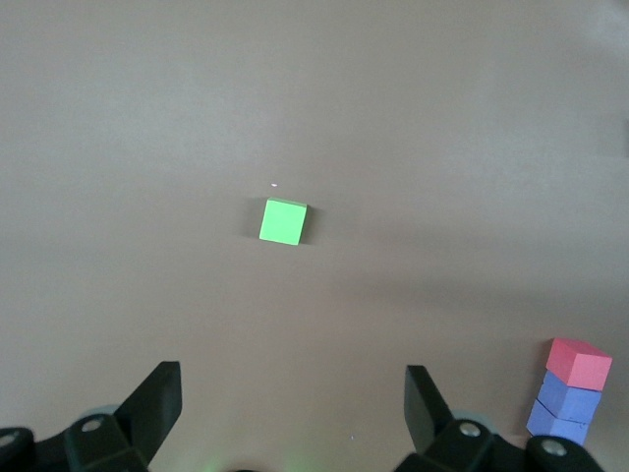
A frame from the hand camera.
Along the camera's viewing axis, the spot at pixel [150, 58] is 581 millimeters out.
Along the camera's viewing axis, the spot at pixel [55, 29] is 572 millimeters out.
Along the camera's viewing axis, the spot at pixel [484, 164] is 617 millimeters out.
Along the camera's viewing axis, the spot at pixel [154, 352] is 666 millimeters out.
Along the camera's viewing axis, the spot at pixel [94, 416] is 108 millimeters out.
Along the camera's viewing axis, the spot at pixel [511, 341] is 673 millimeters out.
